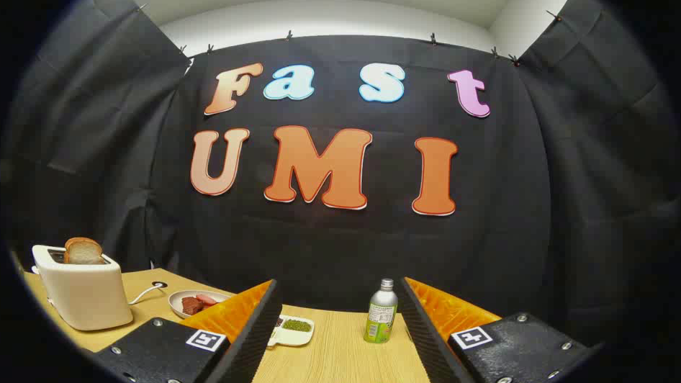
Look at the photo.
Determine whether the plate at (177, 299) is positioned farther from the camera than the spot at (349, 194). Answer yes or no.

no

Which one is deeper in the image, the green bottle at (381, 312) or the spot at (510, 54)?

the spot at (510, 54)

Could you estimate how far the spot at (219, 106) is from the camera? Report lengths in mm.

1006 mm

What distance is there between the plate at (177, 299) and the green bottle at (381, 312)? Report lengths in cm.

54.7 cm

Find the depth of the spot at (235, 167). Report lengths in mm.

921 mm

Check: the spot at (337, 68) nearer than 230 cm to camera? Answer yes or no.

yes

